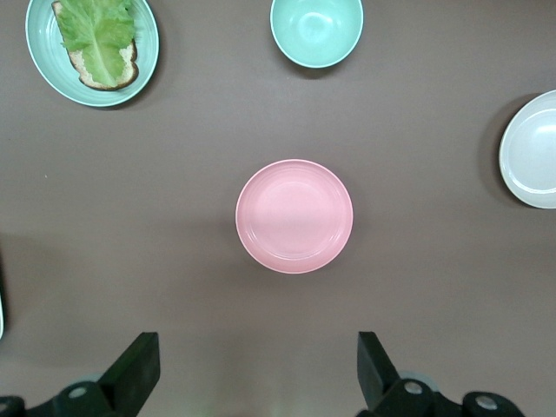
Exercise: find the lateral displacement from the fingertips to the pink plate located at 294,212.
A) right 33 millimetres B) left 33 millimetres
A) right 33 millimetres
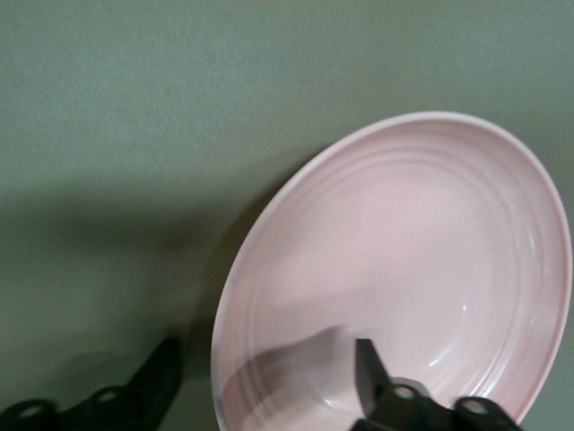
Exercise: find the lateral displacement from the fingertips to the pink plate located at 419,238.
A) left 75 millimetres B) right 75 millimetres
B) right 75 millimetres
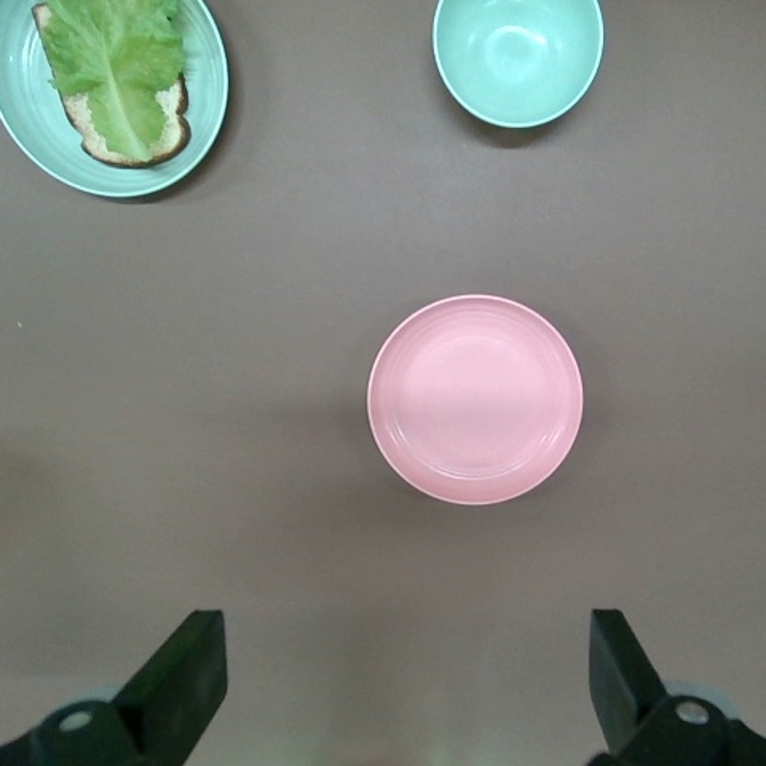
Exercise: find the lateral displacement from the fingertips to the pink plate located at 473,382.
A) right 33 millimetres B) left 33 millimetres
A) right 33 millimetres
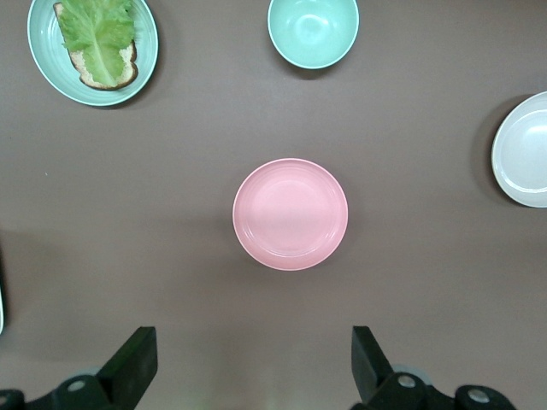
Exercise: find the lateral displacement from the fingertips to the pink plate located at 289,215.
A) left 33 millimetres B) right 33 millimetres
B) right 33 millimetres
